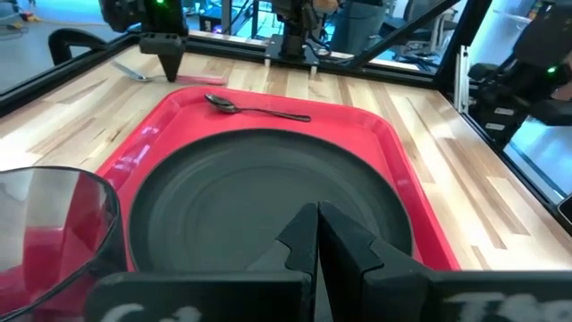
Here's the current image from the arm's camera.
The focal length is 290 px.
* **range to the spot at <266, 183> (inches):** 13.6
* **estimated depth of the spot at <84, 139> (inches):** 14.6
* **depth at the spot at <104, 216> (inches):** 6.5
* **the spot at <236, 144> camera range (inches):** 14.2
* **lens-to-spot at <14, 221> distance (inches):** 6.4
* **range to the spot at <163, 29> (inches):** 17.4
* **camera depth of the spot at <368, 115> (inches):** 19.9
